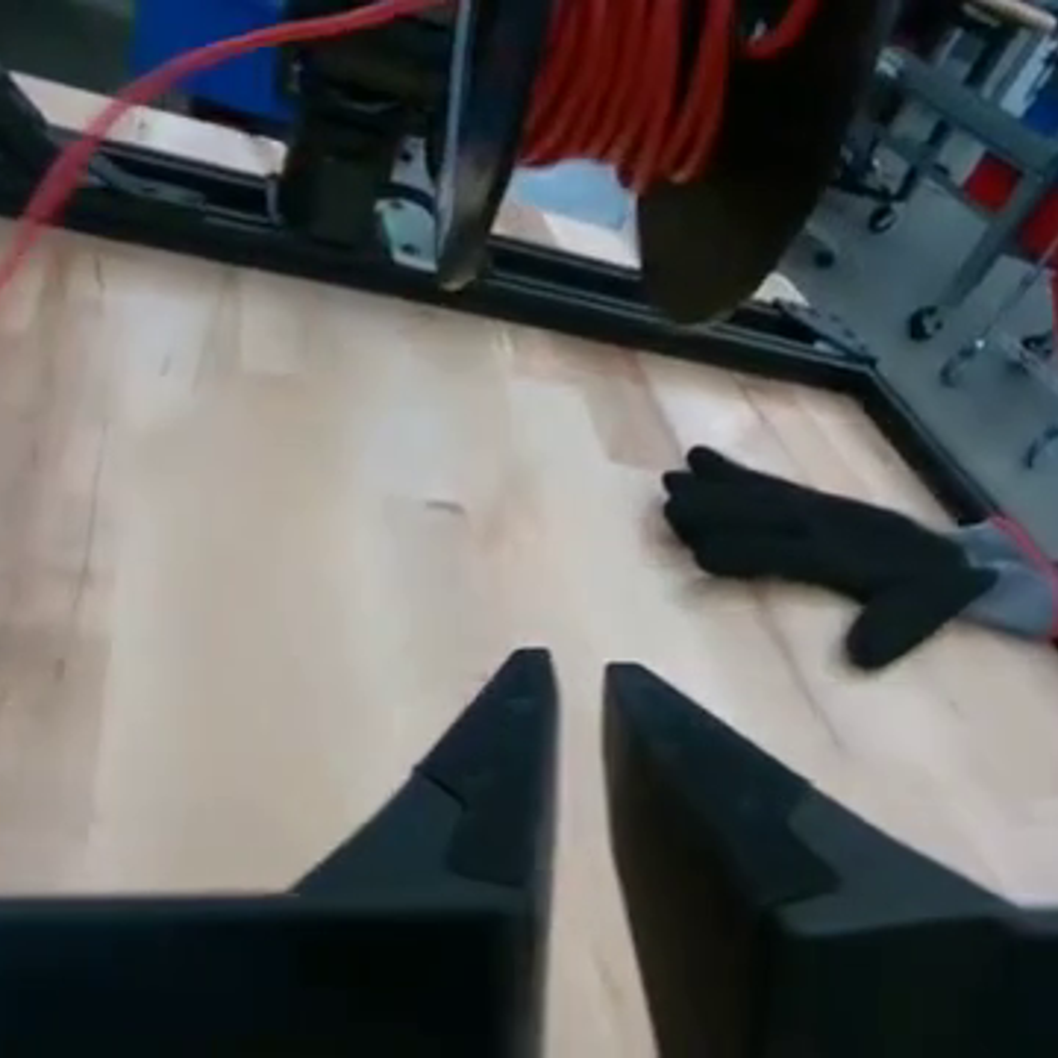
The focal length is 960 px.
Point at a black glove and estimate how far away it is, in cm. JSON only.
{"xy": [765, 527], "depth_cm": 44.0}
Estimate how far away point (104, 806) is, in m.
0.25
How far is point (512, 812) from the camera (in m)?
0.07
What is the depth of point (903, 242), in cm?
390.6
